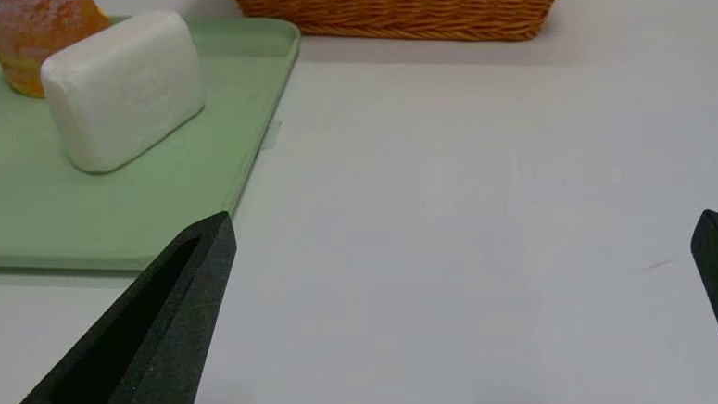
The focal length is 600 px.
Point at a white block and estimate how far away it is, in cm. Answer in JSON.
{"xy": [122, 82], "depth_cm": 30.2}
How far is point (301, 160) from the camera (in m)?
0.334
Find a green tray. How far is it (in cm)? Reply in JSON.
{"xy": [19, 212], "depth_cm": 29.5}
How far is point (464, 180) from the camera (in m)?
0.321
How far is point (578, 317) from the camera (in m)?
0.249
